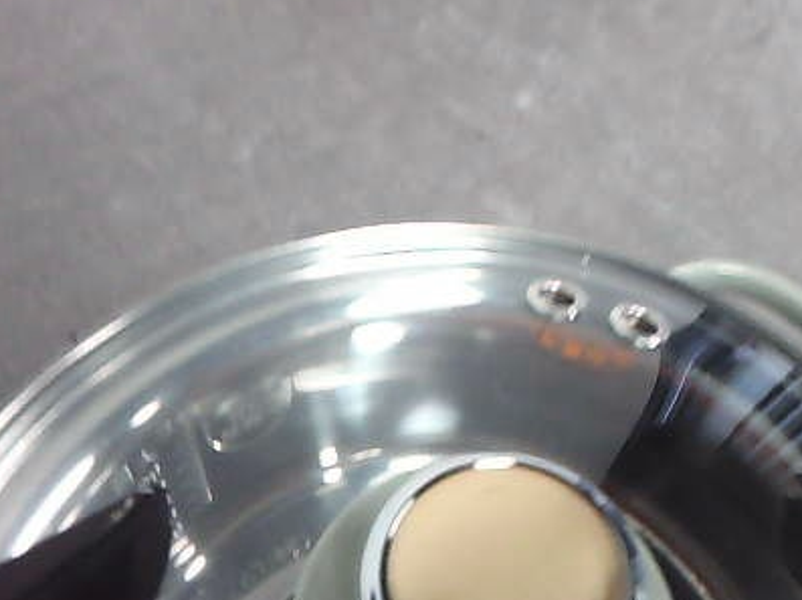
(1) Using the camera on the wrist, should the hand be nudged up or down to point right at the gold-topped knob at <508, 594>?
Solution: Down
